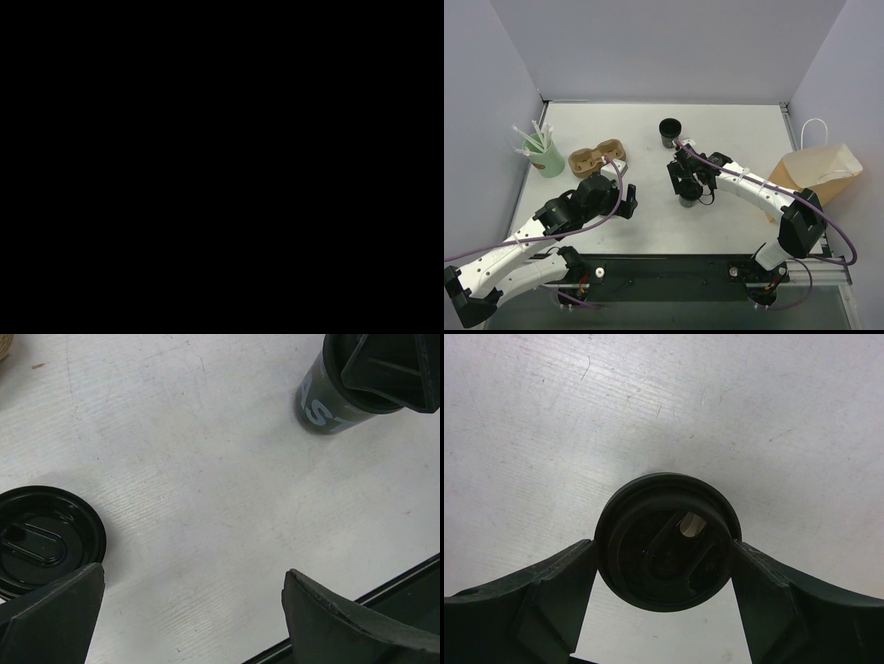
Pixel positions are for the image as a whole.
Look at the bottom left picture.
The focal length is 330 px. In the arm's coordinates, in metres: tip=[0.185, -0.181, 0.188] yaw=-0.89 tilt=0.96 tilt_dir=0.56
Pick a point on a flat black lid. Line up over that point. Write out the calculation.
Flat black lid: at (37, 540)
Going straight down, the gripper lands at: (170, 565)
Gap right in the picture ≈ -0.104 m
Gap up in the picture ≈ 0.019 m
Picture right, in the arm's axes = (cos(yaw), sin(yaw)) = (cos(-0.89), sin(-0.89)) = (0.629, -0.777)
Picture up, in the arm's axes = (-sin(yaw), cos(yaw)) = (0.777, 0.629)
Move = gap right × picture right + gap up × picture up = -0.104 × (0.629, -0.777) + 0.019 × (0.777, 0.629) = (-0.051, 0.093) m
Goal = tip + move = (0.185, -0.181) + (-0.051, 0.093) = (0.134, -0.088) m
Distance to move = √((-0.051)² + 0.093²) = 0.106 m
Already lined up (within 0.02 m)? 0.106 ≥ 0.02, so no
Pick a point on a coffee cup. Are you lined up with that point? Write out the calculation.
Coffee cup: at (321, 404)
Going straight down, the gripper lands at: (170, 565)
Gap right in the picture ≈ 0.123 m
Gap up in the picture ≈ 0.140 m
Picture right, in the arm's axes = (cos(yaw), sin(yaw)) = (cos(-0.89), sin(-0.89)) = (0.629, -0.777)
Picture up, in the arm's axes = (-sin(yaw), cos(yaw)) = (0.777, 0.629)
Move = gap right × picture right + gap up × picture up = 0.123 × (0.629, -0.777) + 0.140 × (0.777, 0.629) = (0.186, -0.008) m
Goal = tip + move = (0.185, -0.181) + (0.186, -0.008) = (0.371, -0.189) m
Distance to move = √(0.186² + (-0.008)²) = 0.186 m
Lined up (within 0.02 m)? 0.186 ≥ 0.02, so no
